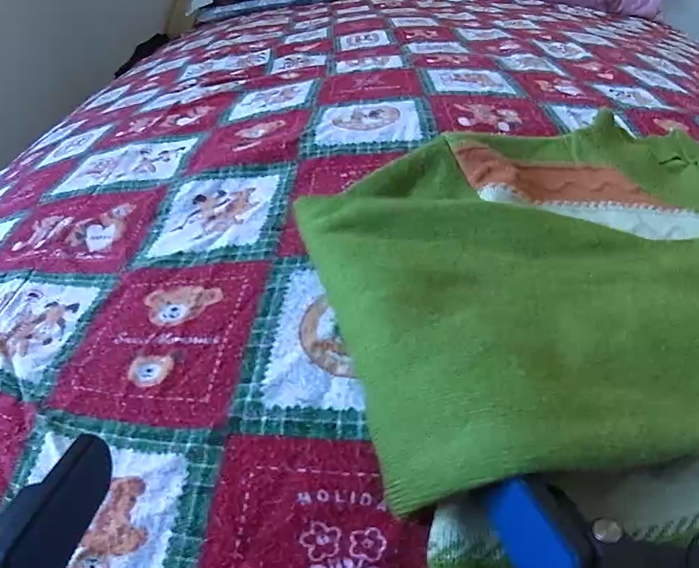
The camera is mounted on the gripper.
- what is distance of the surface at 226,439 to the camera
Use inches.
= 5.5
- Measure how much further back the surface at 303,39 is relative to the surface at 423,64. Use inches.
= 9.2
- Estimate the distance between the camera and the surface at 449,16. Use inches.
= 27.7
